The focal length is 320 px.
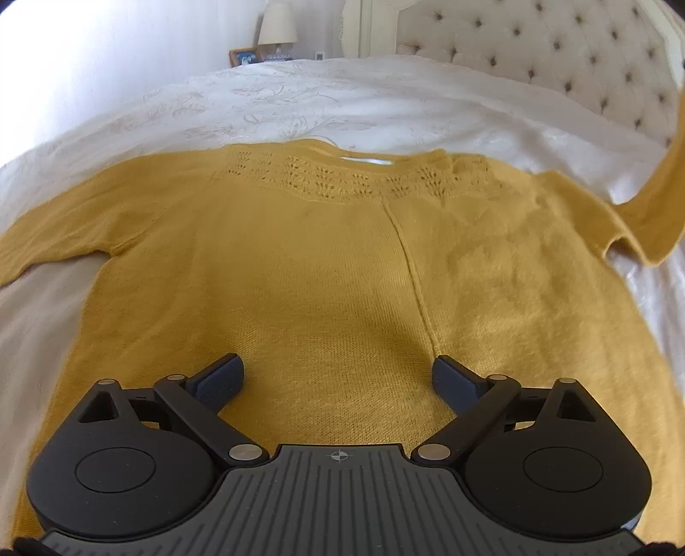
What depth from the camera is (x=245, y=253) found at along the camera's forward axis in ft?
0.600

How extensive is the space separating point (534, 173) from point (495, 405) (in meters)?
0.351

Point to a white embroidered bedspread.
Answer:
(342,102)

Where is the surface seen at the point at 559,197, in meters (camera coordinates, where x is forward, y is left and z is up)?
(0.250, -0.218, 0.085)

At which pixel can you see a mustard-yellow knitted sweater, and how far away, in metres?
[325, 273], 0.171 metres

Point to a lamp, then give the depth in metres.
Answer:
[278,25], 1.107 metres

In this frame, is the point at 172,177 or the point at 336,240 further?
the point at 172,177

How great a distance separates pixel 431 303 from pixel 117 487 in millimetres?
151

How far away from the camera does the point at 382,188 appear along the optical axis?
0.784ft

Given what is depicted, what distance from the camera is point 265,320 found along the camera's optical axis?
0.498 feet

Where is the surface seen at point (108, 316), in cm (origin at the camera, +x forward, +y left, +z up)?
(14.5, 13.1, -1.8)

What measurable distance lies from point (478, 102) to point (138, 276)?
0.649 m

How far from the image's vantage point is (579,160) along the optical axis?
0.361 metres

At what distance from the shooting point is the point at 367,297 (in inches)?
6.29

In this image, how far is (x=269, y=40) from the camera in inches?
45.50

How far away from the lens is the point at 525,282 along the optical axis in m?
0.168

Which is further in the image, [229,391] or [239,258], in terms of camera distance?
[239,258]

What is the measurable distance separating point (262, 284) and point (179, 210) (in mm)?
108

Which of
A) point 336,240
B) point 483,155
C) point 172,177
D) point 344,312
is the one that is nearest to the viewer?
point 344,312

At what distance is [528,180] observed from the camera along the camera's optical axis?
0.272m
